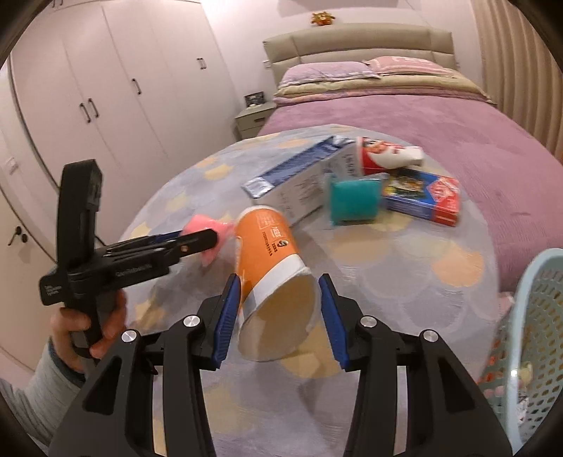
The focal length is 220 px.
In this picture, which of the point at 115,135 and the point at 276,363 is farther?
the point at 115,135

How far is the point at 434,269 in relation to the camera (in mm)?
155

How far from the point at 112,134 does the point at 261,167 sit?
1.111 m

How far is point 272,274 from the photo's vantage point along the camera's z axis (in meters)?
0.116

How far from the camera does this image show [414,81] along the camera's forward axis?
103.9 centimetres

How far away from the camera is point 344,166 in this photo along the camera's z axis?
224mm

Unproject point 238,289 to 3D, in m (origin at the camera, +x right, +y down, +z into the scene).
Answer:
(-0.022, 0.031, 0.106)

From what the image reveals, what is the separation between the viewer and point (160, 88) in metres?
1.118

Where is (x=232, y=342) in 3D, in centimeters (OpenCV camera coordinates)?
(-4.3, 9.9, 16.5)

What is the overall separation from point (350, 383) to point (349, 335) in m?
0.088

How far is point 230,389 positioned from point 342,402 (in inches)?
3.44

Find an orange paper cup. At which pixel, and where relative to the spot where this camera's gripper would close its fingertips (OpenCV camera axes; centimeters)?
(273, 277), offset (-0.6, -1.0, -1.5)

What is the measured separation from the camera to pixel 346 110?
1.036 meters

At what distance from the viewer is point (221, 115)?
1896mm

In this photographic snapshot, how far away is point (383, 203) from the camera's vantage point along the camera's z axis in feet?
0.689

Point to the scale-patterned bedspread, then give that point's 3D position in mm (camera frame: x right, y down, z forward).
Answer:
(405,253), at (114, 24, 176)

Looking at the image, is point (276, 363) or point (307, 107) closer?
point (276, 363)

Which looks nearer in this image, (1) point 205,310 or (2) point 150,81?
(1) point 205,310

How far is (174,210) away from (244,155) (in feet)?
0.554
